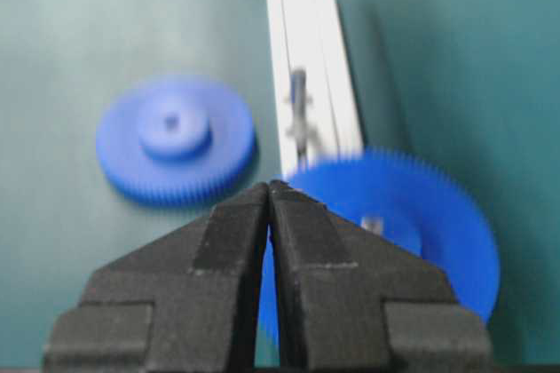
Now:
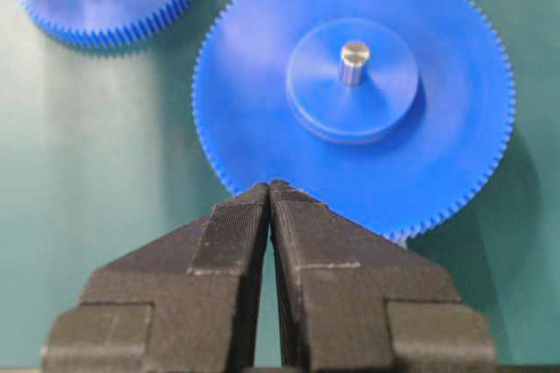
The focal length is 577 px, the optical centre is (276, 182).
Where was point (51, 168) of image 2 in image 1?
hidden
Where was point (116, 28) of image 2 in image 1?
[177, 189]
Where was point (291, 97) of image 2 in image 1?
hidden
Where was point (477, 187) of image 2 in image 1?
hidden
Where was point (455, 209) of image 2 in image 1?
hidden
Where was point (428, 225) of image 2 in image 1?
hidden
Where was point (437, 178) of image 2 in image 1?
hidden
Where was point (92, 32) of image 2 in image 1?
[157, 191]
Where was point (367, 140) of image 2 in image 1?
hidden
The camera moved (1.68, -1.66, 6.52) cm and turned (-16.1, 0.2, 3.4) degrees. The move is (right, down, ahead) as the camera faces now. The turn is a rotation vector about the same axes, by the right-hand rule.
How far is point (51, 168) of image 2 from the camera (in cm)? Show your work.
Match in image 1: hidden, so can't triangulate
Depth ≈ 32.4 cm
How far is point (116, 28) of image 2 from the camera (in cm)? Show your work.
Match in image 1: (177, 189)
Lens distortion: small
Corrected for the turn = (177, 189) rotated by (16.1, -0.2, -3.4) degrees = (167, 29)
Disparity in x = 167 - 116 = 51 px
Pixels from centre = 167 - 276 = -109 px
Depth = (focal length * move right - pixels from centre * move ahead) / disparity = (577 * 1.68 - (-109) * 6.52) / 51 = (969.36 - (-710.68)) / 51 = 1680.04 / 51 = 32.9 cm
